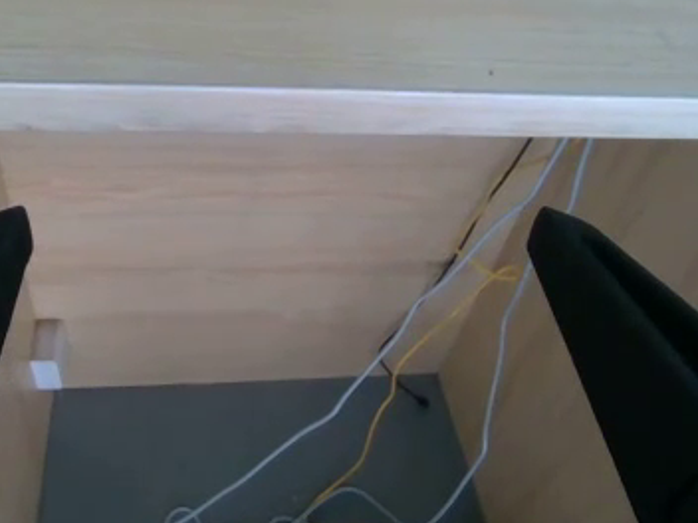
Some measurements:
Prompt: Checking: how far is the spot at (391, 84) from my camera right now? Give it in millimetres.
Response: Roughly 233 millimeters.

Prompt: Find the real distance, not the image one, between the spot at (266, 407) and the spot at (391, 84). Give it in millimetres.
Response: Straight line: 985 millimeters.

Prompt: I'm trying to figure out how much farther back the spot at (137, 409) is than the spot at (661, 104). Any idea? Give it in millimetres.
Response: 826 millimeters farther.

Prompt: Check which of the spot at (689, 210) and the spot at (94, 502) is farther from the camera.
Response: The spot at (94, 502) is further.

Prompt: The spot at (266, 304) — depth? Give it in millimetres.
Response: Close to 1027 millimeters.

